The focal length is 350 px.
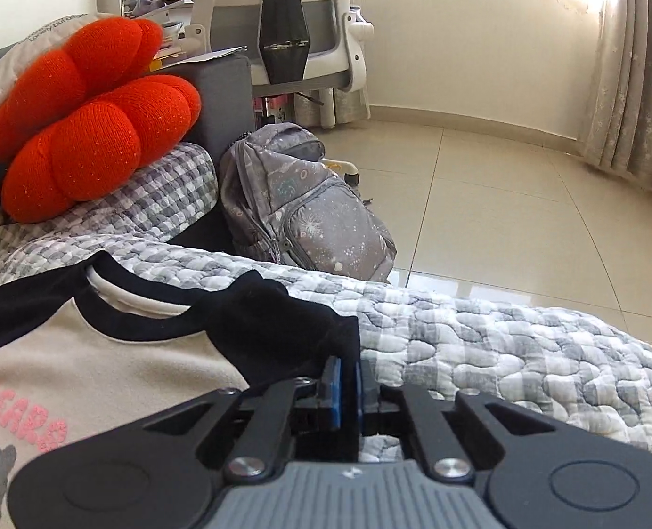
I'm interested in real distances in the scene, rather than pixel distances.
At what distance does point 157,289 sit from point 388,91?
6.409 ft

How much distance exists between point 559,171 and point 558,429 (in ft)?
5.80

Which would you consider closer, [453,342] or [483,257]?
[453,342]

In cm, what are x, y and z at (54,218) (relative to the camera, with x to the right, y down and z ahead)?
(-37.0, -6.7, 36.8)

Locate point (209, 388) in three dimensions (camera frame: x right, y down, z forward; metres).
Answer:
(-0.057, 0.058, 0.154)

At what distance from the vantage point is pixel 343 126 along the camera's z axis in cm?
181.8

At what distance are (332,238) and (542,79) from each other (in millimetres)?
1669

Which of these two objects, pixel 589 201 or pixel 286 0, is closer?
pixel 286 0

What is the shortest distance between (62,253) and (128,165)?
156 millimetres

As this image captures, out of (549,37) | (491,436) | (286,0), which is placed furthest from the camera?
(549,37)

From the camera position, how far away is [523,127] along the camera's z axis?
161.3 cm

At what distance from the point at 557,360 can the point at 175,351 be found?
0.21 meters

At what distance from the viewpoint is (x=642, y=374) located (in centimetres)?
13.6

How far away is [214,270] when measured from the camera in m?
0.25

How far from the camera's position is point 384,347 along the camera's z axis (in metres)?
0.18

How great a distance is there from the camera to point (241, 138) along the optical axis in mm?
670

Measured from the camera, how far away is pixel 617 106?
44.03 inches

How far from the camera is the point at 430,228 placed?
1.02 metres

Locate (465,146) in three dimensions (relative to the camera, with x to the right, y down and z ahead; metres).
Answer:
(0.684, -0.598, 1.578)

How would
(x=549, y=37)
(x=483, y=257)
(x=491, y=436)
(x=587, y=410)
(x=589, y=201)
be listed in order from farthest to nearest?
(x=549, y=37) > (x=589, y=201) > (x=483, y=257) > (x=587, y=410) > (x=491, y=436)

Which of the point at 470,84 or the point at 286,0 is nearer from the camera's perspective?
the point at 286,0

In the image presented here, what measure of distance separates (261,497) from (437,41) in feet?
6.70

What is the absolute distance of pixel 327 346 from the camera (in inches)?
6.30
